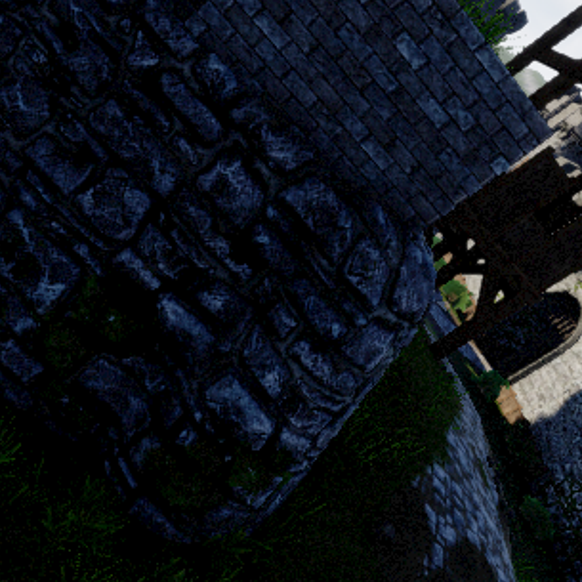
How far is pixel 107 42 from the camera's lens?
19.2 ft

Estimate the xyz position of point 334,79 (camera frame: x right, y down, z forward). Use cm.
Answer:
(45, -224, 615)

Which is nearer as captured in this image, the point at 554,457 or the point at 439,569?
the point at 439,569

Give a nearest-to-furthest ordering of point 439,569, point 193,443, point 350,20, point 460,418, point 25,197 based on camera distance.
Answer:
point 350,20
point 25,197
point 193,443
point 439,569
point 460,418

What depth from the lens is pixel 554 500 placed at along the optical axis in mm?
27567

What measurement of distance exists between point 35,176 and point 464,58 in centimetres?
468

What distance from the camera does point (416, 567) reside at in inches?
401

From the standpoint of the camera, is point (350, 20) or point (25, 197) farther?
point (25, 197)

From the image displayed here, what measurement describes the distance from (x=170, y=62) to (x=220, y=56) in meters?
0.51

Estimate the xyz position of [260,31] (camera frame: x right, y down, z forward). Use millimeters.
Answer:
(-323, -2675, 5932)

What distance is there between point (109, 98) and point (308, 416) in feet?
13.7

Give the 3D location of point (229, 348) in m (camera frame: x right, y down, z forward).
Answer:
(-0.70, 0.59, 7.10)

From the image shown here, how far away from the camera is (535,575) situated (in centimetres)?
2261

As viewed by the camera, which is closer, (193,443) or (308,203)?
(308,203)

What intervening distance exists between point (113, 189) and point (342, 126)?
2.55m

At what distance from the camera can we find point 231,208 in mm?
6557

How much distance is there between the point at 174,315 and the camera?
6.98 meters

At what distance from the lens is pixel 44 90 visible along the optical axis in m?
6.08

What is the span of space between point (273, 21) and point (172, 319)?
3.42m

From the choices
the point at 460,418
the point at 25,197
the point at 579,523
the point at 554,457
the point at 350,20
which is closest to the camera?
the point at 350,20

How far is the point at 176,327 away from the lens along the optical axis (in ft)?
23.1

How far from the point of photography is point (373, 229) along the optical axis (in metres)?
6.77

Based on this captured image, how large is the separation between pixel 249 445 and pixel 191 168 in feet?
10.5
